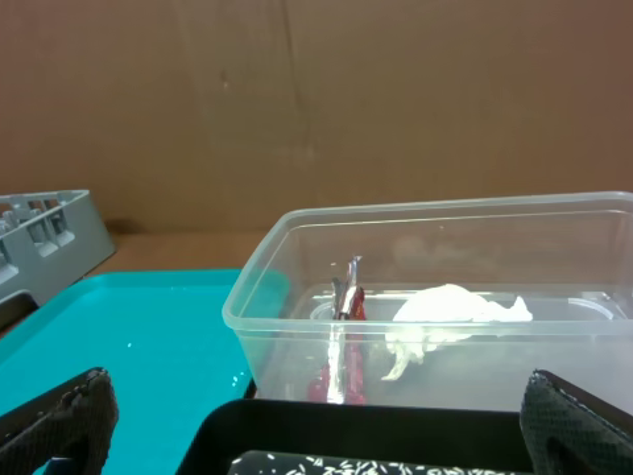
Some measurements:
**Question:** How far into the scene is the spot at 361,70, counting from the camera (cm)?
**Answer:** Approximately 54.6 cm.

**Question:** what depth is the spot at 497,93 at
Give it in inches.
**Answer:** Approximately 20.7 in.

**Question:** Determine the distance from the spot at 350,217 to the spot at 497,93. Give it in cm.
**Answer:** Approximately 27.2 cm.

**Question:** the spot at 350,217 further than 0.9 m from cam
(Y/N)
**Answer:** N.

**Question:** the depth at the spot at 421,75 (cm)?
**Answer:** Approximately 53.4 cm.

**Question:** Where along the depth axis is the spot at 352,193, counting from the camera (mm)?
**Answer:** Approximately 626 mm.

